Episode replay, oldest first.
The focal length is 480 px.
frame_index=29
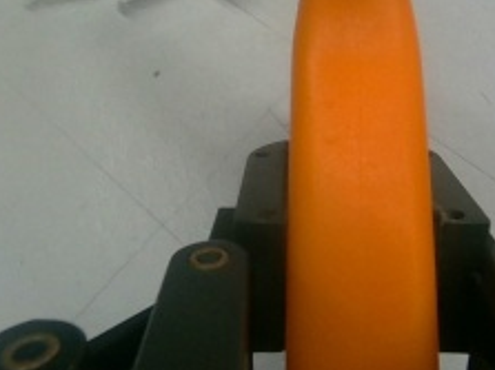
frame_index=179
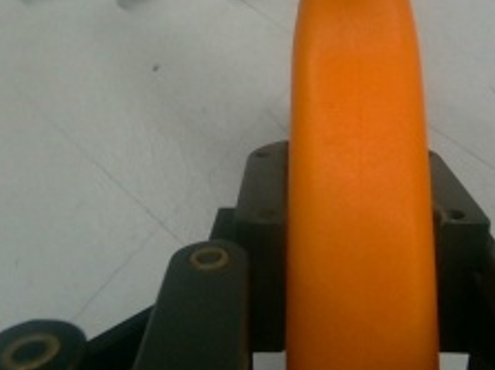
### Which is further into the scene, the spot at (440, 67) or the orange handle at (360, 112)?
The spot at (440, 67) is further.

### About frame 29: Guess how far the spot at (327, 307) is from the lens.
Close to 73 millimeters.

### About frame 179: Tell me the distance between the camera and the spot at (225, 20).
205 millimeters, roughly.

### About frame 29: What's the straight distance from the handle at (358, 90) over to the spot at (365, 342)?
Roughly 41 millimeters in a straight line.

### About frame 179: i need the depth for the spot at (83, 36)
The camera is 214 millimeters from the spot at (83, 36).

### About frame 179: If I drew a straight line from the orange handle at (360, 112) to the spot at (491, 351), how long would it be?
Around 41 millimeters, point to point.

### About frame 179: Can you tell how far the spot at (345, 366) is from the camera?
I'd say 69 millimeters.

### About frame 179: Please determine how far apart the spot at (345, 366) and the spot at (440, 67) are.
Approximately 148 millimeters.

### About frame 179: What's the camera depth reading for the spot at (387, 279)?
The depth is 70 millimeters.

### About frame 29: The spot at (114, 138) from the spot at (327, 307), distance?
Around 151 millimeters.

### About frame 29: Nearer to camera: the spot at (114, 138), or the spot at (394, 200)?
The spot at (394, 200) is the nearer one.

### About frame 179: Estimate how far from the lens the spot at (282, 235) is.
Estimated at 78 millimeters.

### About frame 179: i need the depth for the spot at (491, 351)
It's about 69 millimeters away.

